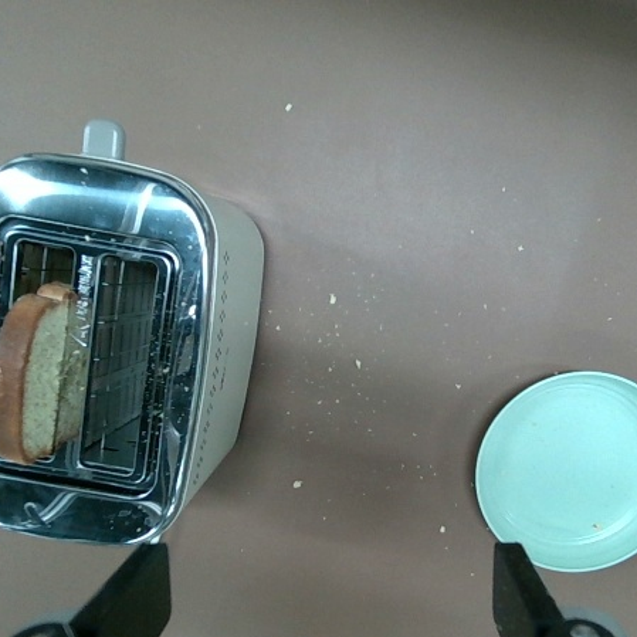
Question: From the wrist camera view, is the toaster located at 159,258 on the gripper's left side? Return a boolean.
Answer: true

Question: gripper to the plate located at 582,457: go left or go right?
Answer: right

Question: In the wrist camera, up or down from the end effector centerline, how far is the toaster? (in inches)
Answer: 4.0 in up

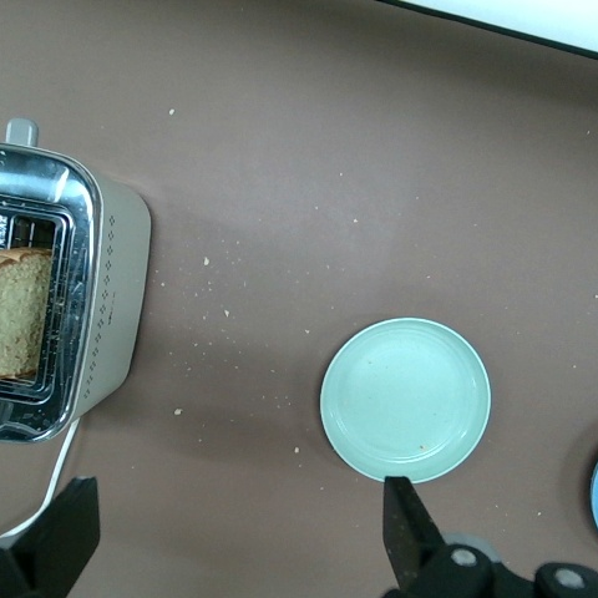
Question: From the wrist camera view, is the plate located at 406,386 on the gripper's left side? Return a boolean.
Answer: false

Question: gripper to the slice located at 1,299: go left or go right?
Answer: left

Question: In the wrist camera, up or down from the end effector centerline, how far is the toaster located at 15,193? (in inches)
Answer: 5.2 in up

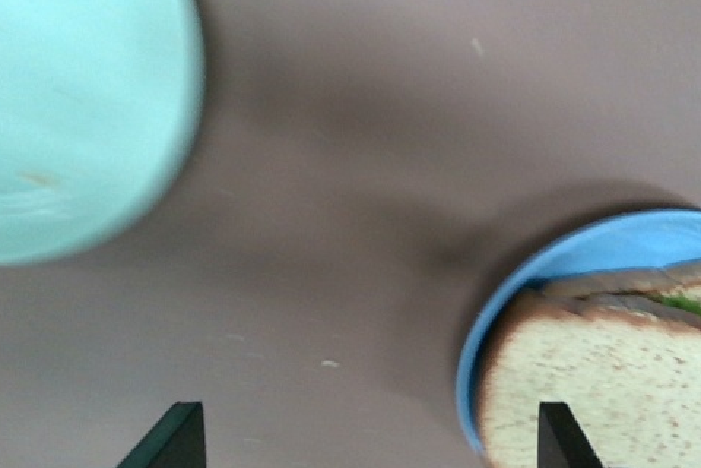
Question: From the wrist camera view, is the blue plate located at 656,237 on the gripper's left side? Return a boolean.
Answer: false

Question: gripper to the bread slice located at 675,394: go left or go right?
Answer: right

Question: In the wrist camera, up or down from the end effector centerline, how far is the blue plate located at 656,237? (in inches)
Answer: 1.3 in up

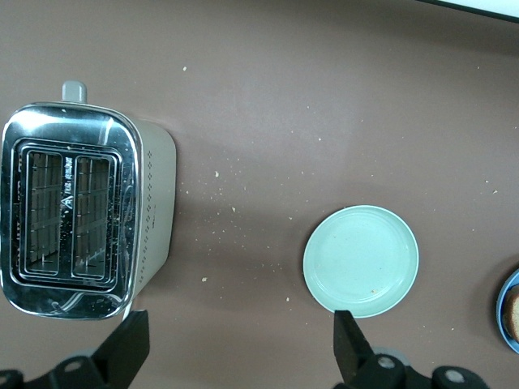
Question: From the wrist camera view, is the plate located at 361,253 on the gripper's left side? Return a boolean.
Answer: false

Question: gripper to the toaster: go left or go right?
Answer: left

Question: In the wrist camera, up or down from the end effector centerline, how far is the toaster? (in inches)
Answer: 2.6 in up

